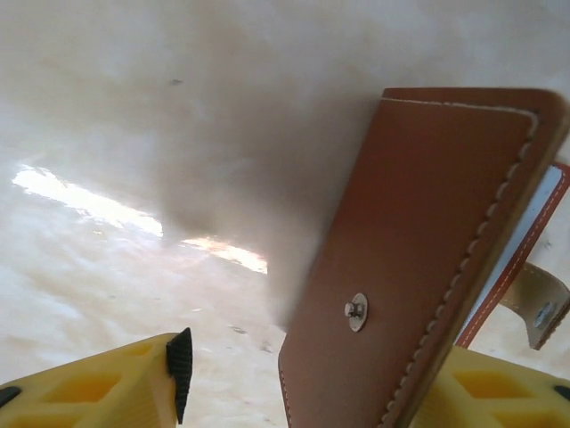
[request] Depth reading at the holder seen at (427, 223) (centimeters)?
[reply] 7.1cm
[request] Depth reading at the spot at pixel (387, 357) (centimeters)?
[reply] 7.1cm
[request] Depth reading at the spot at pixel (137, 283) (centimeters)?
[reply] 13.1cm
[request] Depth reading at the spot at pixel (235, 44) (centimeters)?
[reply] 10.5cm
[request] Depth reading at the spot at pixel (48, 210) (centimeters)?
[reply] 11.7cm
